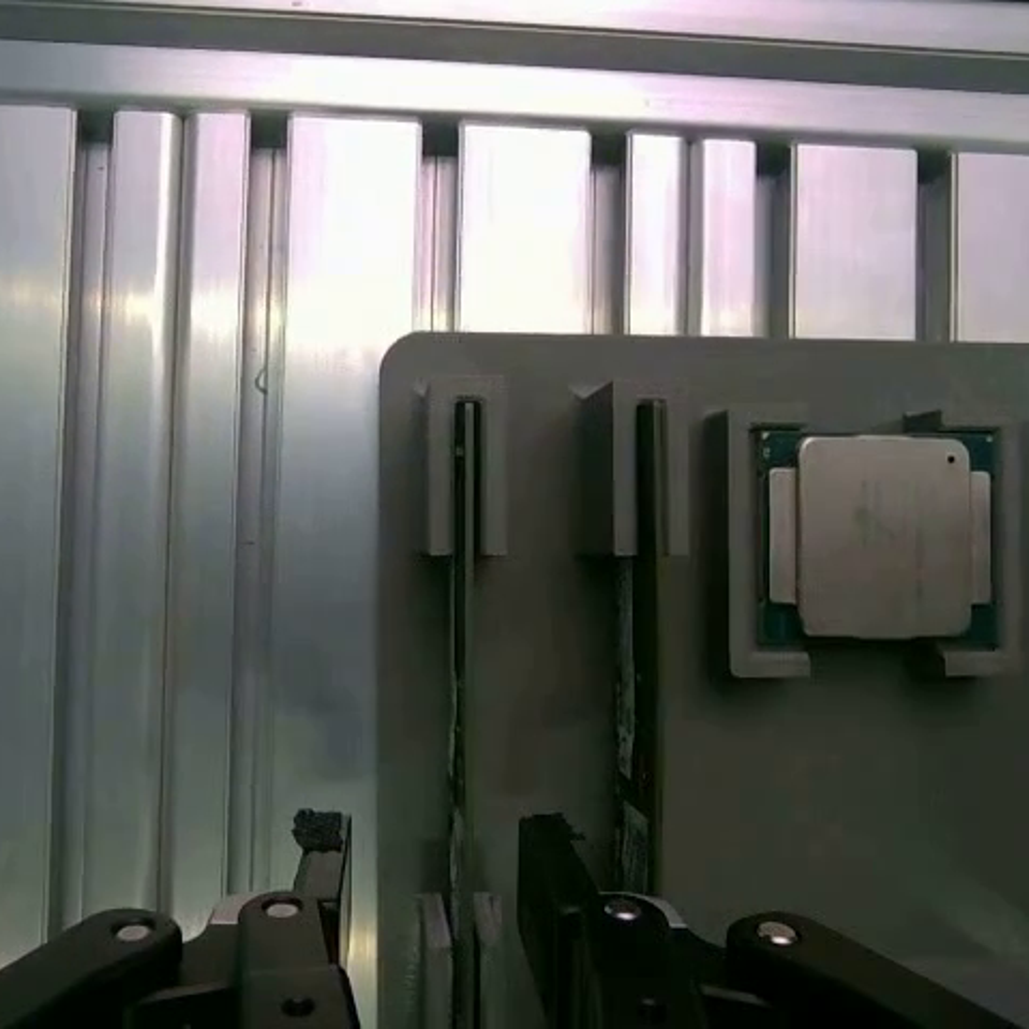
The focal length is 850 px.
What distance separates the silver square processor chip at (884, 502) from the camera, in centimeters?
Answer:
17.6 cm
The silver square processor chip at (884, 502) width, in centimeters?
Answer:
3.7 cm
